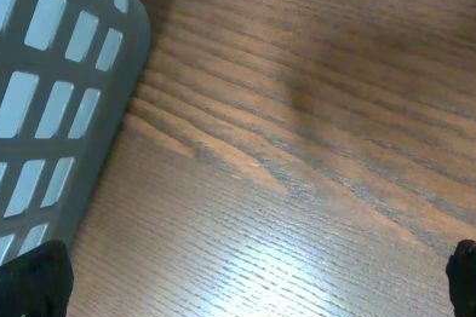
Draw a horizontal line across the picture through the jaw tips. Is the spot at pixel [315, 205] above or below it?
In the picture, the spot at pixel [315, 205] is above the jaw tips.
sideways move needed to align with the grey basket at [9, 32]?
My estimate is 77 millimeters left.
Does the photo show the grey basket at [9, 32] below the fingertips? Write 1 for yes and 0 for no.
0.
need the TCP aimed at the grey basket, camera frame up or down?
Up, toward the grey basket.
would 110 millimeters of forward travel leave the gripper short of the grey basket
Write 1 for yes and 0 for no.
0
